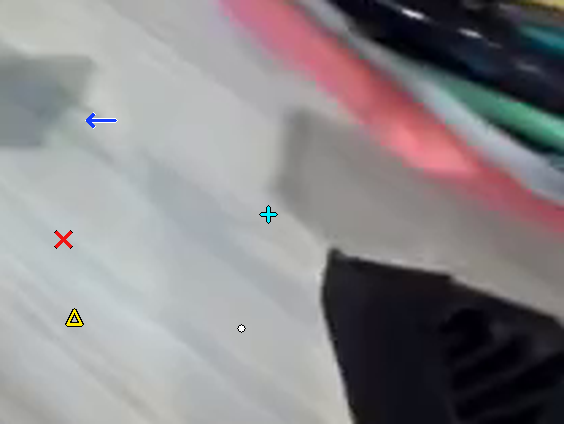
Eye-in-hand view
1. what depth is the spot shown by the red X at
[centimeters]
47.8cm
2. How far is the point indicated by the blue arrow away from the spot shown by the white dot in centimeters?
12.1cm
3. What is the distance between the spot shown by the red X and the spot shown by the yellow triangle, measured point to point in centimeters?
4.1cm
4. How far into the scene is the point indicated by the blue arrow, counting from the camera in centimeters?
45.8cm
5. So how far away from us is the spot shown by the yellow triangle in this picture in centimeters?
48.7cm
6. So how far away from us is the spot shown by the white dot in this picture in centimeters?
46.0cm
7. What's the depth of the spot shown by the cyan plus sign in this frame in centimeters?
44.4cm
